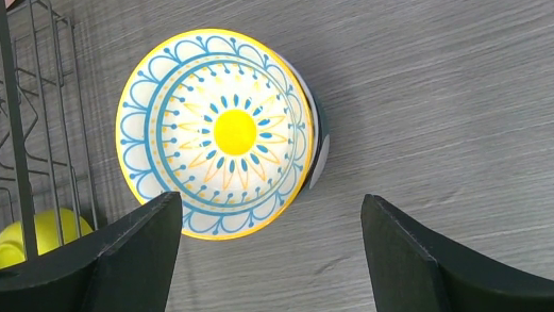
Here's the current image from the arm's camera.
1. Where does the yellow bowl at [6, 252] sit laterally compared with the fingertips? I need it in cm. Reply in plain English.
The TCP must translate sideways to align with the yellow bowl at [6, 252], by 22.8cm to the left.
2. Check whether the end effector's approach axis comes within 5cm of the patterned bowl at [215, 117].
No.
3. What depth does the camera see the yellow bowl at [6, 252] at? I need it in cm. Reply in plain English.
The yellow bowl at [6, 252] sits 35.2cm from the camera.
